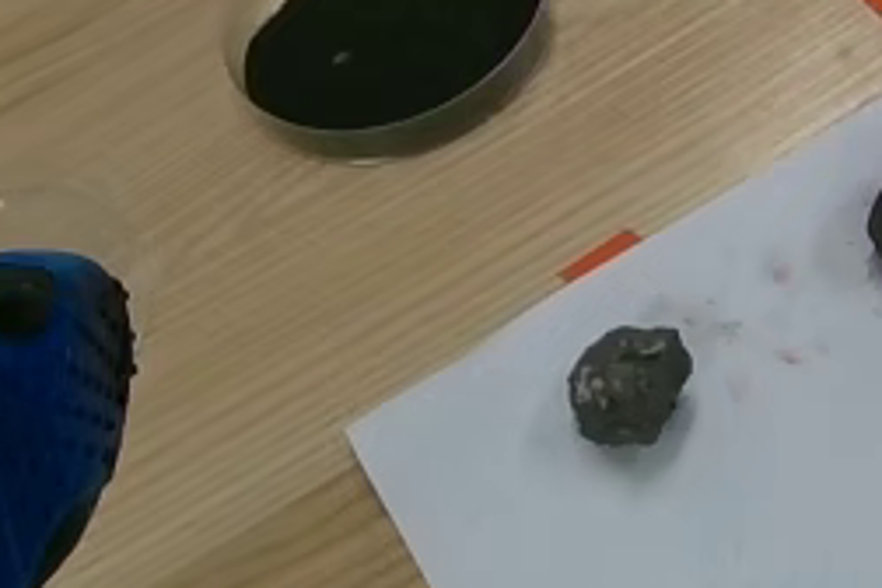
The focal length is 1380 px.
Would you mind estimating how wide the dark brown mineral near (631, 376) is? [centimeters] Something like 2.3 cm.
From this vantage point, how far off is the dark brown mineral near (631, 376)? [centimeters] I'd say 28.1 cm.
